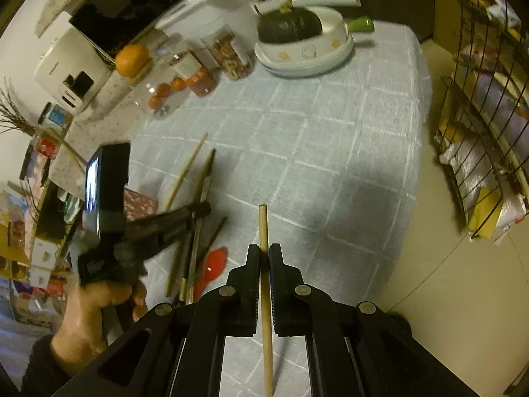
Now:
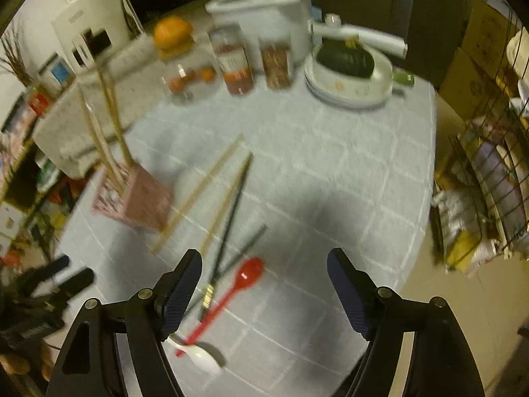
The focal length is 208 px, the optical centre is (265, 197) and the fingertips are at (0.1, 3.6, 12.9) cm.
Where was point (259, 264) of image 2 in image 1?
[222, 255]
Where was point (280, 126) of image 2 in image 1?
[239, 114]
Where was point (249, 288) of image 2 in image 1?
[216, 279]
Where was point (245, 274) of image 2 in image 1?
[210, 267]
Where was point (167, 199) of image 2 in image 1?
[152, 208]
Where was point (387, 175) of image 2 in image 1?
[356, 137]
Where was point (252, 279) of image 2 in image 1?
[216, 270]
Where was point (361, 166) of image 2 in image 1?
[323, 134]
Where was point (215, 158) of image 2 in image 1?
[185, 161]
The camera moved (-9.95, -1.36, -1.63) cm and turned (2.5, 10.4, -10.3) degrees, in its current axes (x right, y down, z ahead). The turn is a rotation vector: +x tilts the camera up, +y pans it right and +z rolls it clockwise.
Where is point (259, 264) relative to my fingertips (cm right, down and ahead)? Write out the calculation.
Same point in image 1: (222, 255)
Lens distortion: small
Without the rotation = (222, 255) rotated by (-2.5, -10.4, 10.3) degrees = (168, 256)
Shift in x = 168 - 259 = -91 px
Pixels from centre = 168 - 265 = -97 px
Depth = (focal length * move right - pixels from centre * move ahead) / shift = (208 * (-9.95) - (-97) * (-1.63)) / (-91) = (-2069.6 - 158.11) / (-91) = -2227.71 / (-91) = 24.5 cm
Right of the camera ≈ -0.7 cm
Down from the camera ≈ 8.2 cm
Offset = (right, down, depth) - fingertips = (-0.7, 8.2, 24.5) - (0.1, 3.6, 12.9) = (-0.8, 4.6, 11.6) cm
Would closing now pinch that exact spot? no
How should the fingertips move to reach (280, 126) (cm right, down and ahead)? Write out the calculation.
Same point in image 1: (239, 114)
Lens distortion: small
Without the rotation = (239, 114) rotated by (-2.5, -10.4, 10.3) degrees = (215, 115)
Shift in x = 215 - 280 = -65 px
Pixels from centre = 215 - 265 = -50 px
Depth = (focal length * move right - pixels from centre * move ahead) / shift = (208 * (-9.95) - (-50) * (-1.63)) / (-65) = (-2069.6 - 81.5) / (-65) = -2151.1 / (-65) = 33.1 cm
Right of the camera ≈ 2.6 cm
Down from the camera ≈ -11.8 cm
Offset = (right, down, depth) - fingertips = (2.6, -11.8, 33.1) - (0.1, 3.6, 12.9) = (2.5, -15.4, 20.2) cm
Would closing now pinch that exact spot? no
